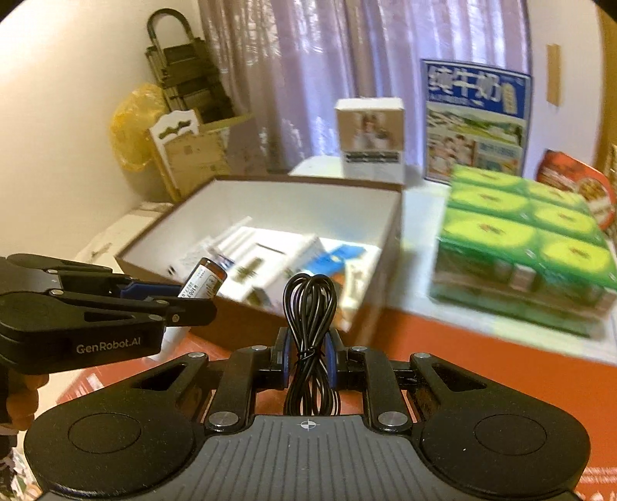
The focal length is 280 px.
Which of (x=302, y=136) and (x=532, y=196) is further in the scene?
(x=302, y=136)

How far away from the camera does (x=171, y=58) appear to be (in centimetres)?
130.8

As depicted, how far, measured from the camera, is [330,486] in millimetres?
39

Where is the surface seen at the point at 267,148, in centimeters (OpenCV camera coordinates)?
(-28.1, -81.4, 186.5)

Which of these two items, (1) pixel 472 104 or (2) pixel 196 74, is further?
(2) pixel 196 74

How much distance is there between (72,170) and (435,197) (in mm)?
1656

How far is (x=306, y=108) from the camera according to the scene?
1.540m

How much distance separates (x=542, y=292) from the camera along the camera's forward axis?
253 mm

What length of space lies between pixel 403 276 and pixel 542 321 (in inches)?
8.43

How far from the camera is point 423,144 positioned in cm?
55.3

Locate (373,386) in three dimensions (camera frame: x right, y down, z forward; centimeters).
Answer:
(1.7, 3.2, 7.2)

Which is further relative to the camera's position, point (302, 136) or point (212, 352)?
point (302, 136)

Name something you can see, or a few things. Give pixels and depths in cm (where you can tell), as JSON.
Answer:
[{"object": "coiled black cable", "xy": [311, 304]}, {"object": "box", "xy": [269, 207], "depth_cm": 49.3}]

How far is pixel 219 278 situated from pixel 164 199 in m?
1.558

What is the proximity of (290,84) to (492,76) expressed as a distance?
1.400m

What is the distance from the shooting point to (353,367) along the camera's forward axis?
9.6 cm

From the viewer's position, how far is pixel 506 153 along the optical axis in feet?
1.451

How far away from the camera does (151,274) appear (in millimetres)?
304
